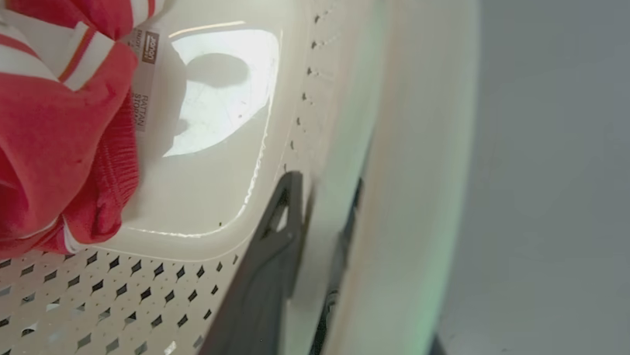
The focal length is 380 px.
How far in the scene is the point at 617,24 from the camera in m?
0.390

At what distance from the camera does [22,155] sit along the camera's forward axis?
14.9 cm

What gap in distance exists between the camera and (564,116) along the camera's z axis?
413mm

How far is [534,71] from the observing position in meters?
0.405

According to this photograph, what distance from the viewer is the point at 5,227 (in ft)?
0.551

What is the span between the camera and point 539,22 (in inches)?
15.51

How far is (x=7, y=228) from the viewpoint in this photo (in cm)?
16.8

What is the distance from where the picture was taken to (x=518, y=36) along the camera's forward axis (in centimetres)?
39.9

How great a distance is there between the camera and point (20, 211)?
0.165m
